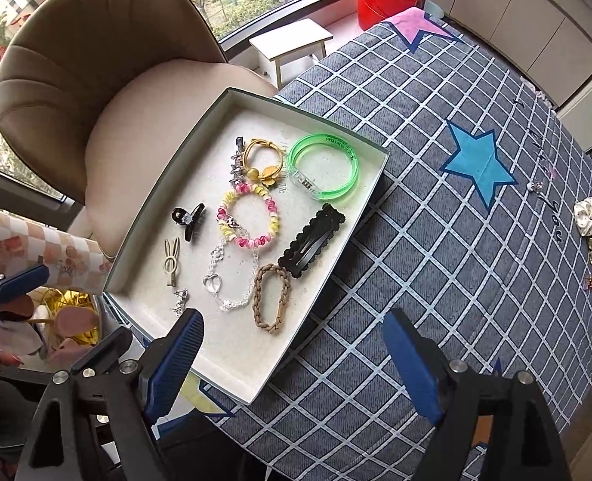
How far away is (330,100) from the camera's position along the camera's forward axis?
0.310 m

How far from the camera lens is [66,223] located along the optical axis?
770mm

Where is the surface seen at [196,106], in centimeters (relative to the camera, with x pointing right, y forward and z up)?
(-20.5, 47.1, 27.9)

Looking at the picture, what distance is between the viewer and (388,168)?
0.947ft

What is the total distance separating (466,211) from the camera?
0.272 metres

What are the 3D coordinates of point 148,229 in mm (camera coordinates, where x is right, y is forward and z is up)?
(-177, 284, 13)

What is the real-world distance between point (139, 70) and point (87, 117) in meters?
0.187

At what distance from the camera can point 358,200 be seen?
28.1 cm

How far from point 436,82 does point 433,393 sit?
41.5 cm

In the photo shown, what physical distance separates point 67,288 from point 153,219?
2.203 feet

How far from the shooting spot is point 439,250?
266mm

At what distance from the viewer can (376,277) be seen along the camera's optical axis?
26.6 centimetres

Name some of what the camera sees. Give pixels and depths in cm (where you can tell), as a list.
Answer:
- clear heart chain [231, 280]
- checked tablecloth [450, 250]: 26.5 cm
- pink-and-yellow bead bracelet [249, 219]
- braided tan hair tie [272, 297]
- green bangle [324, 166]
- black snap clip [311, 240]: 26.9 cm

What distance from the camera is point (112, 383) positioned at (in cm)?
6.4

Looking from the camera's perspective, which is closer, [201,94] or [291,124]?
[291,124]

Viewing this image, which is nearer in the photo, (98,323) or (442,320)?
(442,320)

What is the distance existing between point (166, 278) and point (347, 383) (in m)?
0.233

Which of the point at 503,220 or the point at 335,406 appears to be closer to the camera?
the point at 335,406
